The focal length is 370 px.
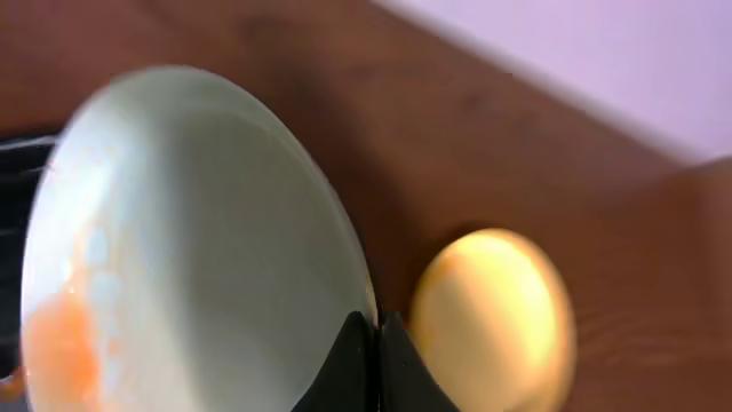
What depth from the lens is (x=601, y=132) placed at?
0.536 metres

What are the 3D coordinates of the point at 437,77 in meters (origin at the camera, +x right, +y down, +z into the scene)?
(0.083, -0.141, 0.411)

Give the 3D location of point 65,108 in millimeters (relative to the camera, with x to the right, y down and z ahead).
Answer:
(-200, -65, 247)

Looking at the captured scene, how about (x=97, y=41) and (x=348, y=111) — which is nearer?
(x=97, y=41)

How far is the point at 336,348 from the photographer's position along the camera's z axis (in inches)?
2.96

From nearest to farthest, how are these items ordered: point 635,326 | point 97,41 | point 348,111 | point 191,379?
point 191,379 < point 97,41 < point 348,111 < point 635,326

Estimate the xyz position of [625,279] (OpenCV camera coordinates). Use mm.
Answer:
(341, 98, 478)

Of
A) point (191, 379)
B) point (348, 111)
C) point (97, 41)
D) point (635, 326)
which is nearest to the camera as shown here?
point (191, 379)

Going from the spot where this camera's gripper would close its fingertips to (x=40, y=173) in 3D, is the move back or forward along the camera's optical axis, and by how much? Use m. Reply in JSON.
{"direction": "forward", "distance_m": 0.131}

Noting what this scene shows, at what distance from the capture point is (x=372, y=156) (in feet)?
1.142

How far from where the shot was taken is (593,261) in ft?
1.499

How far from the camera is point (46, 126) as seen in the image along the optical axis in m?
0.240

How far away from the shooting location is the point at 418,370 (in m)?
0.067

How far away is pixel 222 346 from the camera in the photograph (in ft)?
0.390

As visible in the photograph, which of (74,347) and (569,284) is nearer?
(74,347)

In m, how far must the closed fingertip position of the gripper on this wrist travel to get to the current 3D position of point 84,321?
0.101

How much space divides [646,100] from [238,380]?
0.643m

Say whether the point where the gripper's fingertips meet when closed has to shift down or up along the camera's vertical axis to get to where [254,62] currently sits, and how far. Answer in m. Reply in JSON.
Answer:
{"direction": "up", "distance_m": 0.157}

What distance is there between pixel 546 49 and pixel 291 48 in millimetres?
318

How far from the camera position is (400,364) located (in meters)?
0.069

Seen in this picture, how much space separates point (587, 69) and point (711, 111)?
0.764ft

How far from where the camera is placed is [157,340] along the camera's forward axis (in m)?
0.124

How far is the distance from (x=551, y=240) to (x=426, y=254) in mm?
183

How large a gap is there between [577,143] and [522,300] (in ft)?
0.848

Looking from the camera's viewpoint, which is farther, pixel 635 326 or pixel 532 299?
pixel 635 326

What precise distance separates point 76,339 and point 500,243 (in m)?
0.342

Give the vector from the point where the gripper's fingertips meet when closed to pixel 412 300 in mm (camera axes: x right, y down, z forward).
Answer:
(44, 50, 235)
